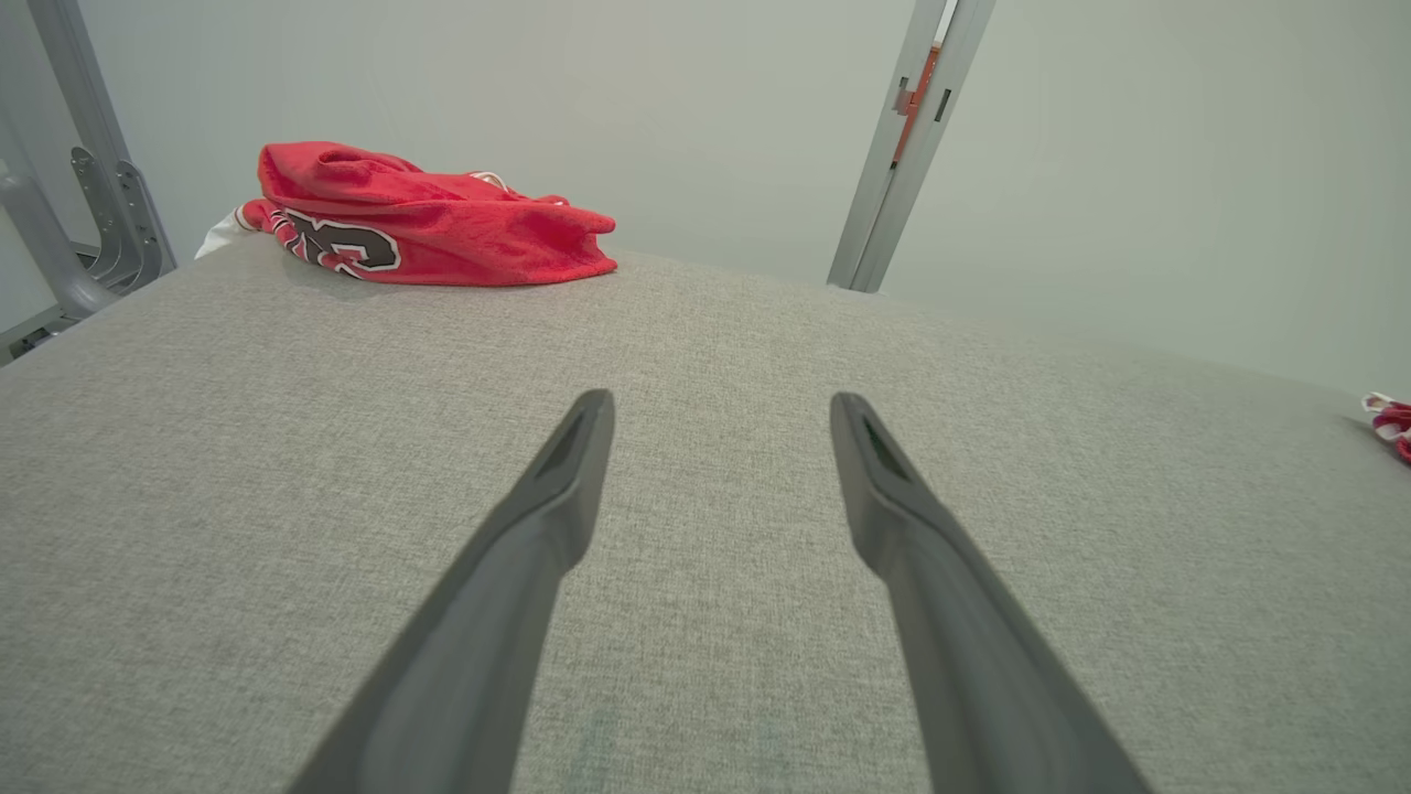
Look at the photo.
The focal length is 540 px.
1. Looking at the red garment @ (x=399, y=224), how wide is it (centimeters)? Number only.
6.5
